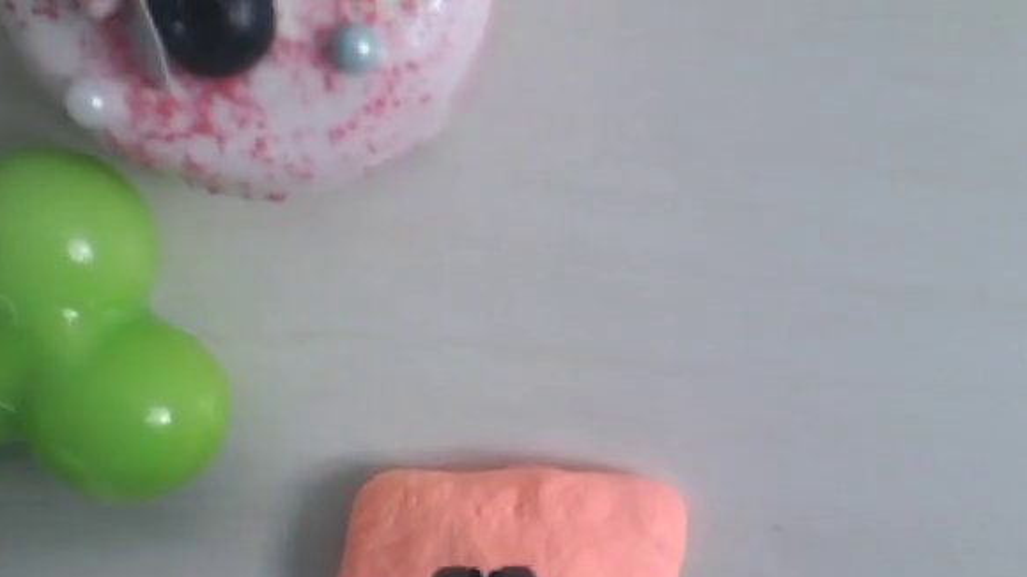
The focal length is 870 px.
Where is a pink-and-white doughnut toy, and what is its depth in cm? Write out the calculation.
Location: (252, 80)
Edge pixels: (61, 100), (457, 100)
Apparent size = 457 - 61 = 396 px
Physical size ~ 5.2 cm
Depth = focal length * physical size / apparent size = 870 * 5.2 / 396 = 11.4 cm
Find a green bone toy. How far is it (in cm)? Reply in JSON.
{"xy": [64, 338], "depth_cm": 13.3}
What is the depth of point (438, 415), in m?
0.16
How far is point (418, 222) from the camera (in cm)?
15.0
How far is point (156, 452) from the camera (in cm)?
13.8
